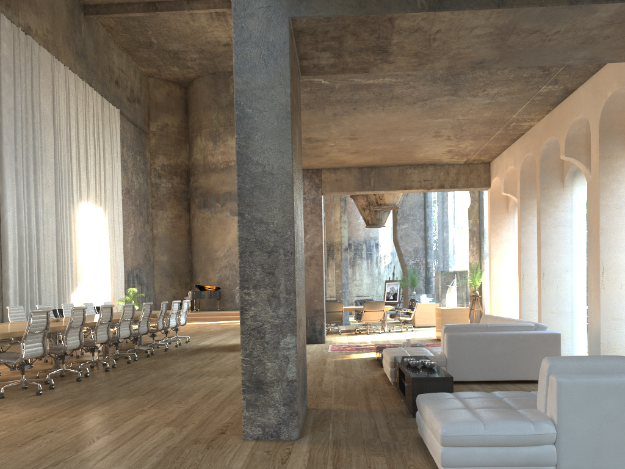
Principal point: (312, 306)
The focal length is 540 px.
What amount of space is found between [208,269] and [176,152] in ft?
20.0

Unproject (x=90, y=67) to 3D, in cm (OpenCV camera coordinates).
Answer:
(-812, -874, 1959)

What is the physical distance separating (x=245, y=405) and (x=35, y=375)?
204 inches

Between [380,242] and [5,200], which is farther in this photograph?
[380,242]

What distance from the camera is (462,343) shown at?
6431mm

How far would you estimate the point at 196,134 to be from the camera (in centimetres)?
2603

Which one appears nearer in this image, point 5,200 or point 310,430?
point 310,430

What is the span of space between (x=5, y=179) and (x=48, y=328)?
962 cm

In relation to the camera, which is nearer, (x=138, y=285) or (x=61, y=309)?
(x=61, y=309)

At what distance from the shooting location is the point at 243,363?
422cm

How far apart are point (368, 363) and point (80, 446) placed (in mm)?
5105

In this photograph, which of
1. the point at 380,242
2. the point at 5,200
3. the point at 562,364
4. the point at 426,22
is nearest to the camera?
the point at 562,364

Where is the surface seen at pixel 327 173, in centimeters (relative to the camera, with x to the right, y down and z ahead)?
(33, -294, 1178)

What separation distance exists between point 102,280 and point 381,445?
18.0 metres

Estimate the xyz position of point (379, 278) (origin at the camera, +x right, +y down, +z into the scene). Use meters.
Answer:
(3.17, -1.34, 25.46)

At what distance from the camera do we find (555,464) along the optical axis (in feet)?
10.4

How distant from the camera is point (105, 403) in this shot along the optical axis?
5.80 meters

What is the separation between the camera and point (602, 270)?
22.4 feet

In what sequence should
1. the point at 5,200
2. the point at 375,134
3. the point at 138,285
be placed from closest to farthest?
the point at 375,134 → the point at 5,200 → the point at 138,285

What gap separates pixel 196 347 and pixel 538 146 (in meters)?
7.72

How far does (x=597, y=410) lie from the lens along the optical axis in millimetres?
3152

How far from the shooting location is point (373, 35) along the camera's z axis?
4419 mm

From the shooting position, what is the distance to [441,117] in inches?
332
